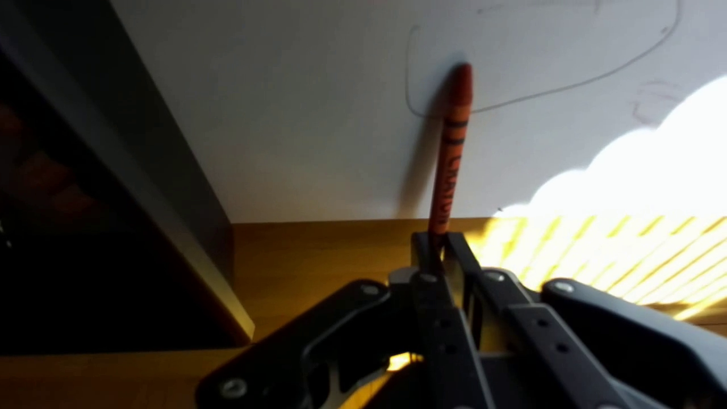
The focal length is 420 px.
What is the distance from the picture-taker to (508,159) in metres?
0.150

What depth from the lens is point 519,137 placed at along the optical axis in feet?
0.461

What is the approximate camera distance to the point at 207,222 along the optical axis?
15.2cm

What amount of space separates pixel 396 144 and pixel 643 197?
11.2 cm

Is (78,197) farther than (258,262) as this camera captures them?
No

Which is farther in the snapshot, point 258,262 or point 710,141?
point 258,262

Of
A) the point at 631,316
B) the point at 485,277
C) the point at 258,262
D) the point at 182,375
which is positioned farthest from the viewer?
the point at 182,375

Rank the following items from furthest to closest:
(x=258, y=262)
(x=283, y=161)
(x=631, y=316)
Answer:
(x=258, y=262)
(x=283, y=161)
(x=631, y=316)

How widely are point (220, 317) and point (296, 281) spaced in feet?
0.307

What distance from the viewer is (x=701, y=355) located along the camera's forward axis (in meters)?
0.092

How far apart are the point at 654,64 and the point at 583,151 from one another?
3.7cm

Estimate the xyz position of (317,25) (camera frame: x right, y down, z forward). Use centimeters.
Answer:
(-1.2, -4.5, 10.4)

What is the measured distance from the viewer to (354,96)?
0.406ft

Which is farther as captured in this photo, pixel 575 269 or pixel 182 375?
pixel 182 375

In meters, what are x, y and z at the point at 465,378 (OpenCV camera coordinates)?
(0.018, 0.032, 0.077)

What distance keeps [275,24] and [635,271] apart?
0.772ft

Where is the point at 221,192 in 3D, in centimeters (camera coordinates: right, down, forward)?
(-5.6, -0.6, 16.2)

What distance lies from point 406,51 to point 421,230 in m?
0.097

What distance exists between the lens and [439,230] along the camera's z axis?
16.2 centimetres

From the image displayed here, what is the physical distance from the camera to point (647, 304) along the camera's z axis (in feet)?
0.940

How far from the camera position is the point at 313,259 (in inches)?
8.46

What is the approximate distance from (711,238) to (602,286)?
0.065m

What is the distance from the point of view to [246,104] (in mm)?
125
